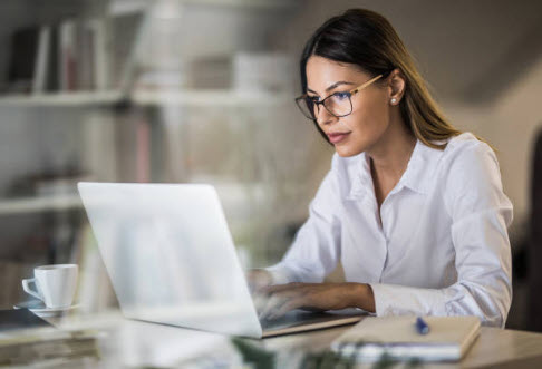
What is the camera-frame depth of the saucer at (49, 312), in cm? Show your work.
Edge pixels: (13, 306), (74, 311)
Physical size parallel to the image plane ≈ 10.9 cm
Size in pixels = √((74 − 13)² + (311 − 306)²) = 61 px
Focal length ≈ 1160 px
Distance from the camera = focal length × physical size / size in pixels = 1160 × 10.9 / 61 = 207.3 cm
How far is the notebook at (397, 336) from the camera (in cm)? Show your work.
Edge pixels: (336, 338), (475, 340)
Physical size parallel to the image plane ≈ 20.1 cm
Size in pixels = √((475 − 336)² + (340 − 338)²) = 139 px
Distance from the camera = focal length × physical size / size in pixels = 1160 × 20.1 / 139 = 167.7 cm
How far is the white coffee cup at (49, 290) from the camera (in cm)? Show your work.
Edge pixels: (21, 286), (77, 286)
Physical size parallel to the image plane ≈ 9.7 cm
Size in pixels = 77 − 21 = 56 px
Distance from the camera = focal length × physical size / size in pixels = 1160 × 9.7 / 56 = 200.9 cm
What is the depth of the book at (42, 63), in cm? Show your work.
Edge pixels: (45, 25), (38, 93)
Physical size parallel to the image plane ≈ 21.9 cm
Size in pixels = √((45 − 38)² + (93 − 25)²) = 68 px
Distance from the camera = focal length × physical size / size in pixels = 1160 × 21.9 / 68 = 373.6 cm
